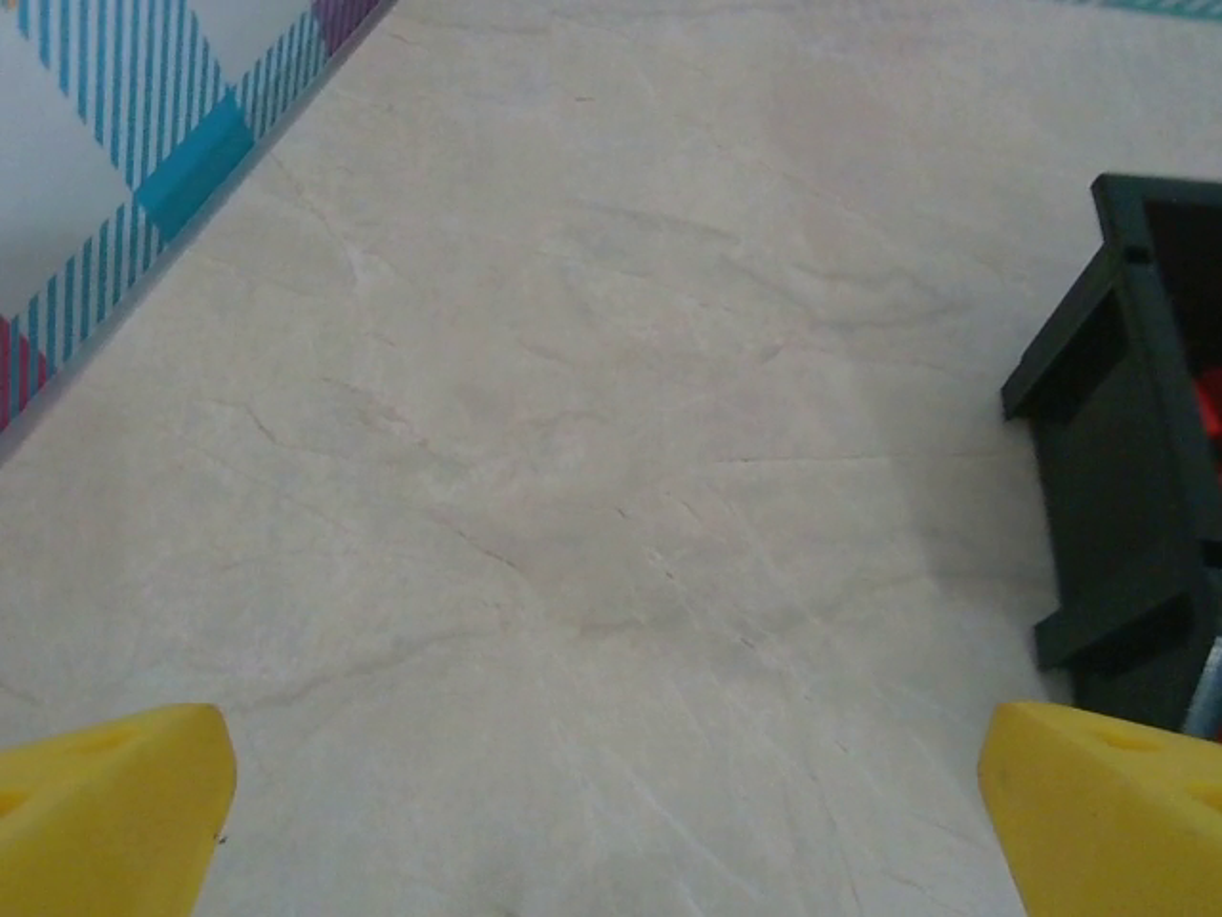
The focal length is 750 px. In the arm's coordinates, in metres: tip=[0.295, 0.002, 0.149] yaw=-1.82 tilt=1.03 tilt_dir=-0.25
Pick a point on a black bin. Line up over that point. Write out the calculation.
Black bin: pixel (1110, 383)
Where the gripper would land: (605, 851)
Error right in the image ≈ 0.146 m
Error up in the image ≈ 0.112 m
Image right, in the arm's axes = (cos(yaw), sin(yaw)) = (cos(-1.82), sin(-1.82)) = (-0.247, -0.969)
Image up, in the arm's axes = (-sin(yaw), cos(yaw)) = (0.969, -0.247)
Move = error right × image right + error up × image up = 0.146 × (-0.247, -0.969) + 0.112 × (0.969, -0.247) = (0.072, -0.169) m
Goal = tip + move = (0.295, 0.002) + (0.072, -0.169) = (0.367, -0.167) m
Length of the move = √(0.072² + (-0.169)²) = 0.184 m
Lined up to begin with (within 0.02 m)? 0.184 ≥ 0.02, so no
